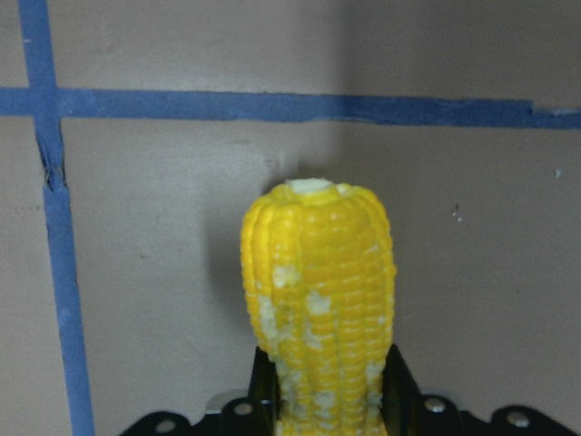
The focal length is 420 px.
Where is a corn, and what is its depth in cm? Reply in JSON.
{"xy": [320, 270], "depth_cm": 11.6}
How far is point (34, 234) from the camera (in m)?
0.164
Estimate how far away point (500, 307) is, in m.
0.174
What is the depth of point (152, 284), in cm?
17.0
